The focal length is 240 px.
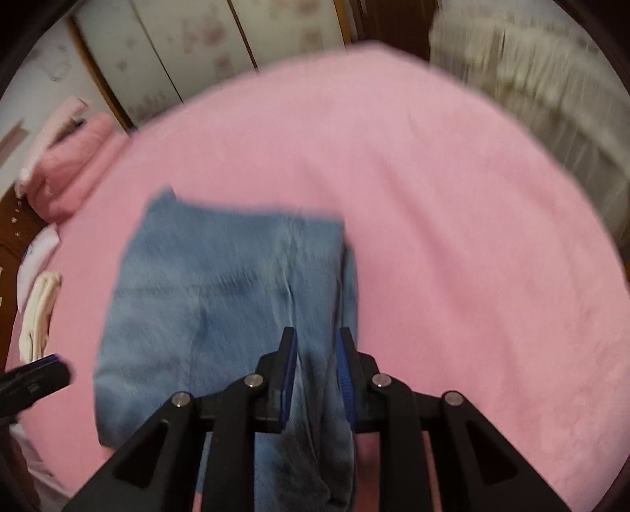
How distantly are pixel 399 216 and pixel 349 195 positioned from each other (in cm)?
6.9

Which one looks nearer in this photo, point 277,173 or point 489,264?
point 489,264

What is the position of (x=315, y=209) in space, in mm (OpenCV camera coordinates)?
(5, -71, 282)

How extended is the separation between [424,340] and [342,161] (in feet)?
0.866

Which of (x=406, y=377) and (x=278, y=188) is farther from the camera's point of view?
(x=278, y=188)

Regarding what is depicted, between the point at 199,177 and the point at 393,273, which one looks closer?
the point at 393,273

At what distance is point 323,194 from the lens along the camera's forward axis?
0.962ft

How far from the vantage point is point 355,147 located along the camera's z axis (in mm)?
341

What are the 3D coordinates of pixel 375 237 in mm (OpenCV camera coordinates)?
(65, -33, 241)

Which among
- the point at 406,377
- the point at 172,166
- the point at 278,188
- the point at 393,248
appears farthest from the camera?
the point at 172,166

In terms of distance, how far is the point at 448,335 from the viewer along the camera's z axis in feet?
0.573

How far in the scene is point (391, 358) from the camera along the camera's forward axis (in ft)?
0.584

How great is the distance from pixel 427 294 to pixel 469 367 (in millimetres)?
76

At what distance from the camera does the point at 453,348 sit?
16.8cm

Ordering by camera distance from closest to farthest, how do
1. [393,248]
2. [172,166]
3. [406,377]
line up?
1. [406,377]
2. [393,248]
3. [172,166]

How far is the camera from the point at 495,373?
0.477 feet

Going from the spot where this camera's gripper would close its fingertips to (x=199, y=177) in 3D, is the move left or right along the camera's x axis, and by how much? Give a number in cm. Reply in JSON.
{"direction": "left", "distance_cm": 21.6}

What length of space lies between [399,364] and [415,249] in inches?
4.38

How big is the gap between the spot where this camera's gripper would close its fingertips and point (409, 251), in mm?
143

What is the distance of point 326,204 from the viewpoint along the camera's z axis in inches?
11.13

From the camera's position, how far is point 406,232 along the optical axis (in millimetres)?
235

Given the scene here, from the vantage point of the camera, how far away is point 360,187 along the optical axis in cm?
28.7

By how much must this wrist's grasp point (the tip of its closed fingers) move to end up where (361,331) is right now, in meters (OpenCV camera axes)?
(0.040, 0.015, 0.066)

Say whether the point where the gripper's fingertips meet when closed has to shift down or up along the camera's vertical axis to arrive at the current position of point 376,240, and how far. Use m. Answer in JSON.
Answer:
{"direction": "up", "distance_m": 0.066}

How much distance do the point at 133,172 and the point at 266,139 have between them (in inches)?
20.43

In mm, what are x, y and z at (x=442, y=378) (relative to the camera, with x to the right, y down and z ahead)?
(104, 86, 159)
